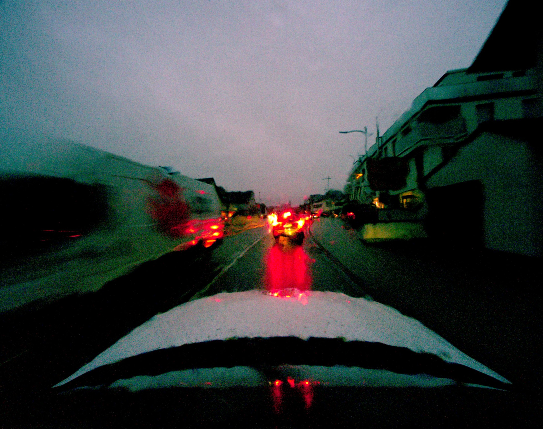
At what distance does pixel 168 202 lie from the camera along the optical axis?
168 inches

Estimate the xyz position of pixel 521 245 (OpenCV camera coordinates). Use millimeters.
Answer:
(6672, 863, 5509)

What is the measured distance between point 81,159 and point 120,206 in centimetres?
83

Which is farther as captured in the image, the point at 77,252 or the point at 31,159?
the point at 31,159

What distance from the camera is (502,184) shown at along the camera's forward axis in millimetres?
5950

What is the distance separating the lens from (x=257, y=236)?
14.0 m

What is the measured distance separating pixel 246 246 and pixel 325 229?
10015 mm

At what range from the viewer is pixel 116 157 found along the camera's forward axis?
126 inches

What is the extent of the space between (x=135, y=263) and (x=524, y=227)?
30.0 feet

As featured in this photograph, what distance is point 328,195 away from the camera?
137ft

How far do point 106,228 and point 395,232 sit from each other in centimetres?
1018

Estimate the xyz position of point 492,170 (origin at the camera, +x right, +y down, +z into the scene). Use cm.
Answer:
(660, -128, 618)

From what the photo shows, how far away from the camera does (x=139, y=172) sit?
3.62 metres

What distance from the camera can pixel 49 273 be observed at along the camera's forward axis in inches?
81.1

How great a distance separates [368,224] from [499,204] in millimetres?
4140

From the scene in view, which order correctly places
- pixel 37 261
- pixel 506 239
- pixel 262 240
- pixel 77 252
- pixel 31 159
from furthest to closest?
1. pixel 262 240
2. pixel 506 239
3. pixel 31 159
4. pixel 77 252
5. pixel 37 261

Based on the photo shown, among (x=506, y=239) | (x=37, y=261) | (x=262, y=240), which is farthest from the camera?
(x=262, y=240)

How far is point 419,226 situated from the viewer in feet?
30.2

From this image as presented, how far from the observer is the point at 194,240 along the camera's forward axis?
5.28 m

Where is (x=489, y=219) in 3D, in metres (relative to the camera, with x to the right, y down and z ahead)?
(6.69, 0.20, 6.33)

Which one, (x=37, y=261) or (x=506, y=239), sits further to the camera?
(x=506, y=239)

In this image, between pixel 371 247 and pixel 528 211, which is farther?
pixel 371 247

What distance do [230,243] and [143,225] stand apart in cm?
776
